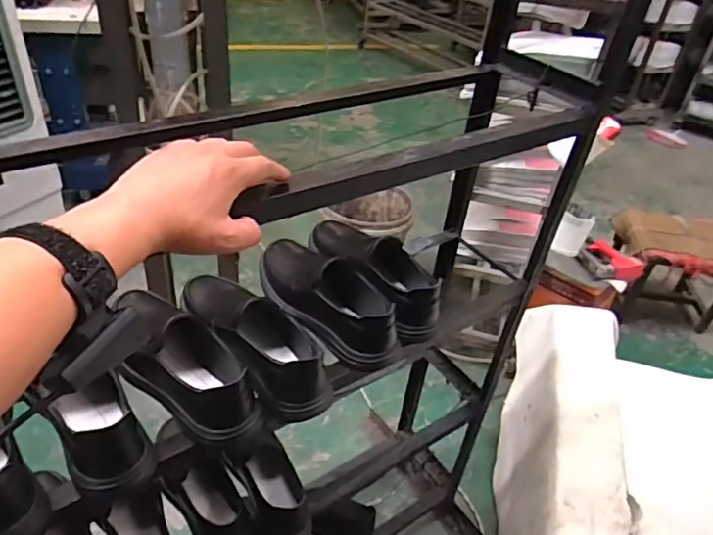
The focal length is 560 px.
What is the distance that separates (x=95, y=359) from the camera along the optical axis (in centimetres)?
35.8

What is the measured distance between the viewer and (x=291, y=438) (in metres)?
1.517

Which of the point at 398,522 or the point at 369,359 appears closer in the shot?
the point at 369,359

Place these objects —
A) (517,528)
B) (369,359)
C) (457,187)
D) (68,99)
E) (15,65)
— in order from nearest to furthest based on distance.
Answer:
(369,359) < (457,187) < (517,528) < (15,65) < (68,99)

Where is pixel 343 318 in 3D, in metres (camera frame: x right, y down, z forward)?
(-0.018, 0.070, 0.751)

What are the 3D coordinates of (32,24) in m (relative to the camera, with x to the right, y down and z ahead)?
(-1.018, -0.761, 1.775)

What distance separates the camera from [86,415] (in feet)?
2.054

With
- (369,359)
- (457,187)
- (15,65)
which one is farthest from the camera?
(15,65)

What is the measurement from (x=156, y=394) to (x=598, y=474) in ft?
2.700

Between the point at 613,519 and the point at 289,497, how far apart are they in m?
0.573

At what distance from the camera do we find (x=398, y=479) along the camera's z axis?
1383 millimetres

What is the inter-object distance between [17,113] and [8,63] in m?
0.144

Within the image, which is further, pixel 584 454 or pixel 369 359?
pixel 584 454

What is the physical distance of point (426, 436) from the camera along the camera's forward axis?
40.89 inches

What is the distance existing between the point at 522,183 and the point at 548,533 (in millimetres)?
759

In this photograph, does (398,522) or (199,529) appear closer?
(199,529)

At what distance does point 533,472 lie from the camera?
115.9 centimetres

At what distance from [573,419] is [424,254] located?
463 mm

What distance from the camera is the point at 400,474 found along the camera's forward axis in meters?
1.392

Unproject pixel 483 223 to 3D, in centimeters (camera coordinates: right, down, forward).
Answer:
(35.7, -12.0, 162.0)

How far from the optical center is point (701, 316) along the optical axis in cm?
193.9

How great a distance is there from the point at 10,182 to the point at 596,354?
1.674 meters

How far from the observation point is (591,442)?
1.095m
